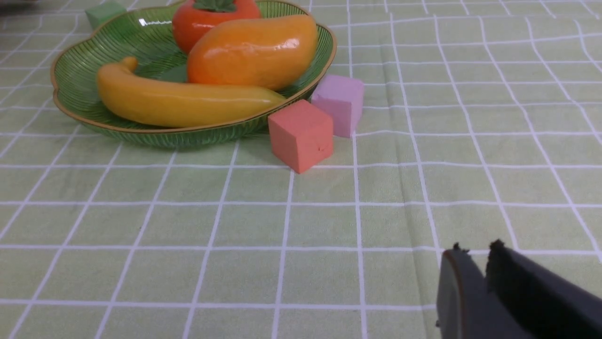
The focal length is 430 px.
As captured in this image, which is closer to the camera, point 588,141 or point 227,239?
point 227,239

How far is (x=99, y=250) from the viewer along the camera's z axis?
281 mm

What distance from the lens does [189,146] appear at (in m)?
0.334

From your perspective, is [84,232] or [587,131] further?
[587,131]

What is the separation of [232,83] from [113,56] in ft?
0.529

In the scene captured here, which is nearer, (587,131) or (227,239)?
(227,239)

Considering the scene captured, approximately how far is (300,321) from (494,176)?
7.07 inches

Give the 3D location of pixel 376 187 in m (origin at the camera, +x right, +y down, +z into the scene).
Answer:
(0.049, 0.007, 0.312)

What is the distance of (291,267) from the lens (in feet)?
0.866

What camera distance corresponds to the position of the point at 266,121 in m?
0.340

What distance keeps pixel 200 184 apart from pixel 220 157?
32 mm

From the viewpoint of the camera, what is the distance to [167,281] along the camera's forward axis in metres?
0.261

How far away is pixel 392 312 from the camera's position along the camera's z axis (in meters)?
0.238

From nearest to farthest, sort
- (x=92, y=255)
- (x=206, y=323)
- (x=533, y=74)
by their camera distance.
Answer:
(x=206, y=323) → (x=92, y=255) → (x=533, y=74)

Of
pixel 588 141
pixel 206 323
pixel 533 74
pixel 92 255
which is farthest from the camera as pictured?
pixel 533 74

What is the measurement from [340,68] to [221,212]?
21.7 centimetres

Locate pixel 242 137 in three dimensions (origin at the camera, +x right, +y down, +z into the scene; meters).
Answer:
(-0.057, -0.034, 0.362)

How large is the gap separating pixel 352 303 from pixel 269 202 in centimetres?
9.7

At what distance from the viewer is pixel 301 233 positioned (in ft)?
0.930

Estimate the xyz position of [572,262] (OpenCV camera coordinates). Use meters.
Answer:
(0.159, 0.052, 0.260)

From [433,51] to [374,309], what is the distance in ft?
1.042

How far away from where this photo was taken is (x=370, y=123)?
369 mm

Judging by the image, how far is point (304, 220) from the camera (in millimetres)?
291
